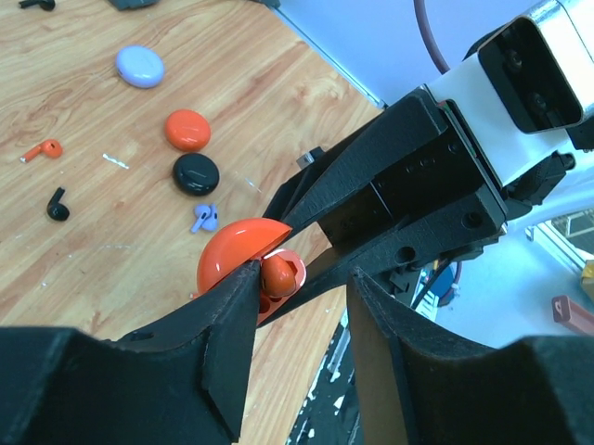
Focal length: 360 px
The z-distance from the camera to point (184,298) is 0.344 metres.
Along the camera's viewing axis, point (455,113) is 0.161 metres out.
The estimated depth of point (276,431) from the camera is 0.339 metres.
